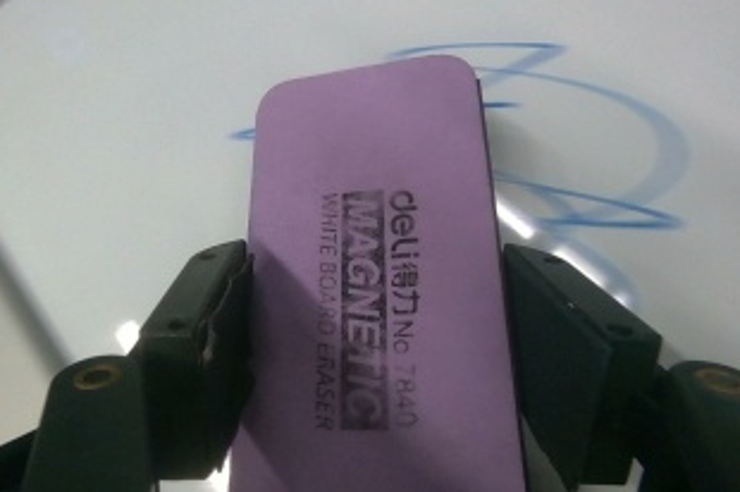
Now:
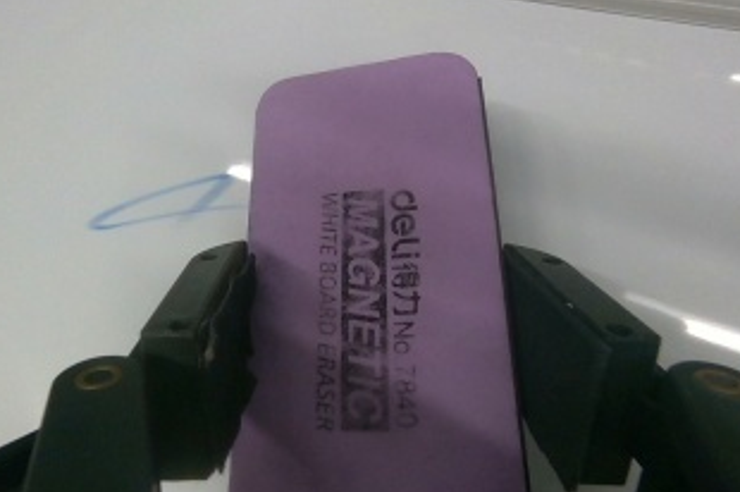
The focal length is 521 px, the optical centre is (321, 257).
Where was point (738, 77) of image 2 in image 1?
out of view
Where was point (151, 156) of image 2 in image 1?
[473, 11]
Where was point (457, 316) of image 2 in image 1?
moved
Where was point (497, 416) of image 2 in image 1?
moved
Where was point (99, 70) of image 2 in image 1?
out of view
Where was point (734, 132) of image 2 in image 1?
out of view
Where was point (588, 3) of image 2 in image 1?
out of view
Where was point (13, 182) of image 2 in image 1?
[318, 1]
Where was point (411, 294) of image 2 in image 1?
moved
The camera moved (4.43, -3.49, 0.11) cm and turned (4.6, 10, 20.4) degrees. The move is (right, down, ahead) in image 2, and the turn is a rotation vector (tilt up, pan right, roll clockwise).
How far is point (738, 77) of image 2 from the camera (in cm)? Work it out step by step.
Same point in image 1: out of view, so can't triangulate
Depth: about 12.5 cm
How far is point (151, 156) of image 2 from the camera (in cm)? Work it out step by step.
Same point in image 1: (473, 11)
Lens distortion: small
Corrected for the turn = (473, 11) rotated by (-4.6, -10, -20.4) degrees = (295, 45)
Shift in x = 295 - 151 = 144 px
Pixels from centre = 295 - 321 = -26 px
Depth = (focal length * move right - pixels from centre * move ahead) / shift = (521 * 4.43 - (-26) * 0.11) / 144 = (2308.03 - (-2.86)) / 144 = 2310.89 / 144 = 16.0 cm
